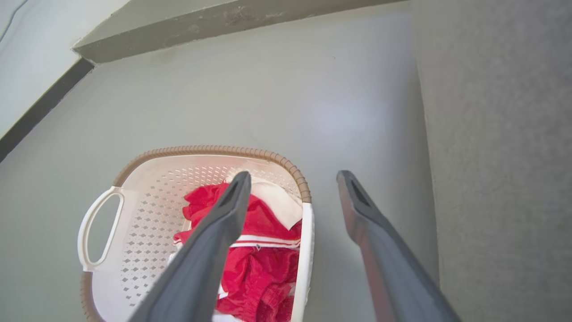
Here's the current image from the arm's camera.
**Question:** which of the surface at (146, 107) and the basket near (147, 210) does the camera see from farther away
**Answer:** the surface at (146, 107)

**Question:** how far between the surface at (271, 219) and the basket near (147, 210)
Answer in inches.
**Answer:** 7 in

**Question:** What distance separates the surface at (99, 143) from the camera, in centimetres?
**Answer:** 62 cm

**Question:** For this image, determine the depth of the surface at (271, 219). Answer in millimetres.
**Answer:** 310 mm

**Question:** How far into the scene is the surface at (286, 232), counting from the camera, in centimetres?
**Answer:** 30 cm

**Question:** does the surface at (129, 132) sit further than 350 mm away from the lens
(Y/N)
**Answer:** Y

